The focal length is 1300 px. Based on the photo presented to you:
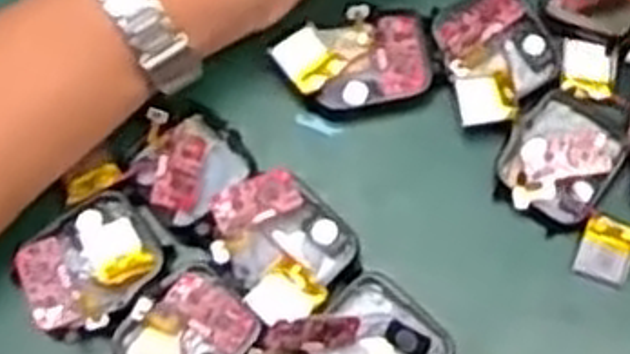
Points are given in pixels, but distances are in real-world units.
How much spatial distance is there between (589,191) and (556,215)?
14mm

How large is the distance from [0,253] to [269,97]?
0.10 metres

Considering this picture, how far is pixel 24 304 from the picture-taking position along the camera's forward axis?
43.8 cm

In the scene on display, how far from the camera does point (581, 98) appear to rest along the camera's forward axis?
45.3 cm

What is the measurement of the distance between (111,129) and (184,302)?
0.06m

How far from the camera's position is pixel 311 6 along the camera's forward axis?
0.46m

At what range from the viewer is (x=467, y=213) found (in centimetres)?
45.1

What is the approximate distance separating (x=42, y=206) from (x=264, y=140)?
0.256 feet

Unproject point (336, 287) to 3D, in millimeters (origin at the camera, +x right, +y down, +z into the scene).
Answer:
(7, 37, 438)

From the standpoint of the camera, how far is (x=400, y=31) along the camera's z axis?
0.46 m

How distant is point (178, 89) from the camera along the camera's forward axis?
0.45m

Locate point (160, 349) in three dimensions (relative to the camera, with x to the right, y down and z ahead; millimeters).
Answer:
(-50, 56, 432)

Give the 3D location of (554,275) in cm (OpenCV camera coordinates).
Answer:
(8.2, 3.4, 44.4)

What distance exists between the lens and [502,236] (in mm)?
448

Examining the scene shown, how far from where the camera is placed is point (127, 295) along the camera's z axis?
43.6cm

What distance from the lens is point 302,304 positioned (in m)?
0.43

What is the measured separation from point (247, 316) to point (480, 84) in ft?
0.37

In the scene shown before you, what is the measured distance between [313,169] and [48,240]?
0.09 meters
